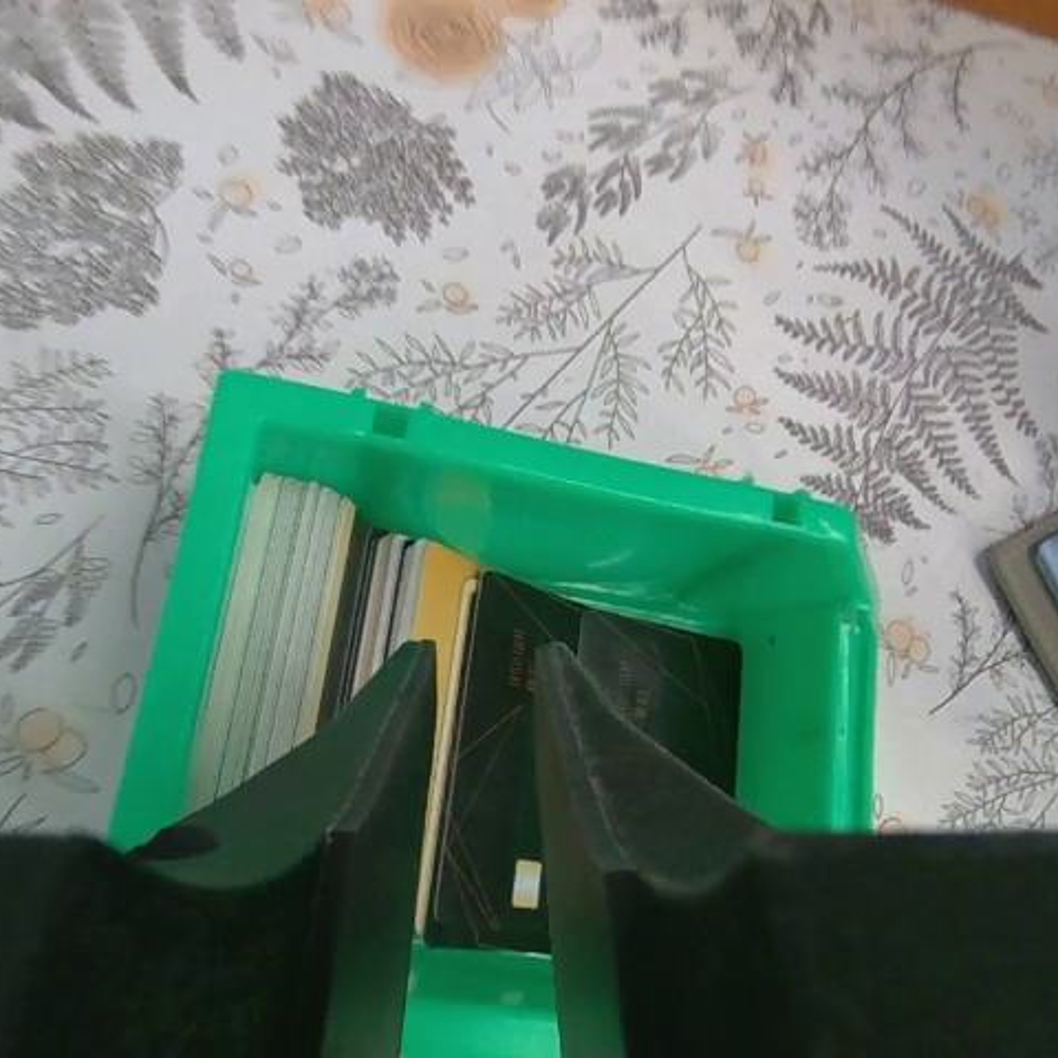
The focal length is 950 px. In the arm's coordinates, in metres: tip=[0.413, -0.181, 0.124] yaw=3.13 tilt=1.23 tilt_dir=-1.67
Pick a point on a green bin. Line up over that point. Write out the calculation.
Green bin: pixel (598, 497)
Going straight down, the gripper lands at: (390, 747)
Gap right in the image ≈ 0.032 m
Gap up in the image ≈ 0.046 m
Image right, in the arm's axes = (cos(yaw), sin(yaw)) = (cos(3.13), sin(3.13)) = (-1.000, 0.012)
Image up, in the arm's axes = (-sin(yaw), cos(yaw)) = (-0.012, -1.000)
Move = gap right * image right + gap up * image up = 0.032 * (-1.000, 0.012) + 0.046 * (-0.012, -1.000) = (-0.033, -0.046) m
Goal = tip + move = (0.413, -0.181) + (-0.033, -0.046) = (0.380, -0.227) m
Distance to move = sqrt((-0.033)^2 + (-0.046)^2) = 0.057 m
Lined up already (within 0.02 m)? 0.057 >= 0.02, so no
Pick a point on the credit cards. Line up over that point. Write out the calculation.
Credit cards: pixel (292, 629)
Going straight down, the gripper lands at: (390, 747)
Gap right in the image ≈ -0.029 m
Gap up in the image ≈ 0.018 m
Image right, in the arm's axes = (cos(yaw), sin(yaw)) = (cos(3.13), sin(3.13)) = (-1.000, 0.012)
Image up, in the arm's axes = (-sin(yaw), cos(yaw)) = (-0.012, -1.000)
Move = gap right * image right + gap up * image up = -0.029 * (-1.000, 0.012) + 0.018 * (-0.012, -1.000) = (0.029, -0.018) m
Goal = tip + move = (0.413, -0.181) + (0.029, -0.018) = (0.442, -0.199) m
Distance to move = sqrt(0.029^2 + (-0.018)^2) = 0.034 m
Lined up already (within 0.02 m)? 0.034 >= 0.02, so no
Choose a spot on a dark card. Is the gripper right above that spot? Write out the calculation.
Dark card: pixel (684, 688)
Going straight down, the gripper lands at: (390, 747)
Gap right in the image ≈ 0.077 m
Gap up in the image ≈ 0.017 m
Image right, in the arm's axes = (cos(yaw), sin(yaw)) = (cos(3.13), sin(3.13)) = (-1.000, 0.012)
Image up, in the arm's axes = (-sin(yaw), cos(yaw)) = (-0.012, -1.000)
Move = gap right * image right + gap up * image up = 0.077 * (-1.000, 0.012) + 0.017 * (-0.012, -1.000) = (-0.077, -0.016) m
Goal = tip + move = (0.413, -0.181) + (-0.077, -0.016) = (0.336, -0.197) m
Distance to move = sqrt((-0.077)^2 + (-0.016)^2) = 0.079 m
Lined up (within 0.02 m)? 0.079 >= 0.02, so no
